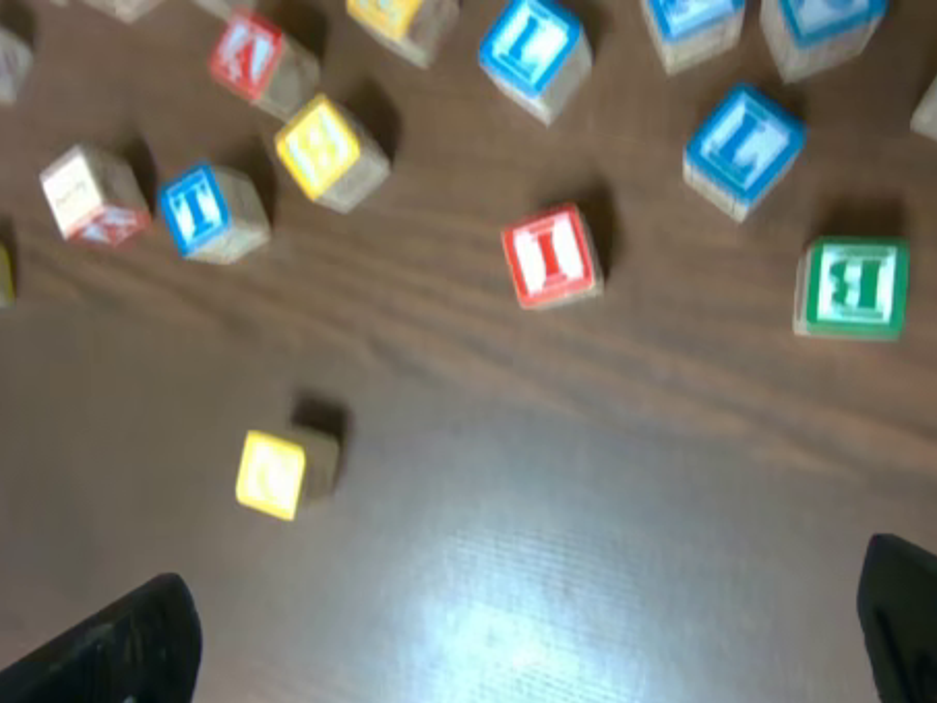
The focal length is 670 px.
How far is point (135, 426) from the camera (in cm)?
34.4
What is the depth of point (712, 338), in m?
0.265
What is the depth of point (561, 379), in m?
0.282
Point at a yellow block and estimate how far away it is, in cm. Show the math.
Pixel: (317, 145)
Endpoints: (290, 173), (345, 119)
Span in pixels = √((345 - 290)² + (173 - 119)²) = 77 px
True span ≈ 3.2 cm
Distance = focal length · true span / span in pixels = 670 · 3.2 / 77 = 27.8 cm
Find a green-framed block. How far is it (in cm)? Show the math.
Pixel: (851, 302)
Endpoints: (848, 338), (856, 237)
Span in pixels = √((856 - 848)² + (338 - 237)²) = 101 px
True span ≈ 3.4 cm
Distance = focal length · true span / span in pixels = 670 · 3.4 / 101 = 22.6 cm
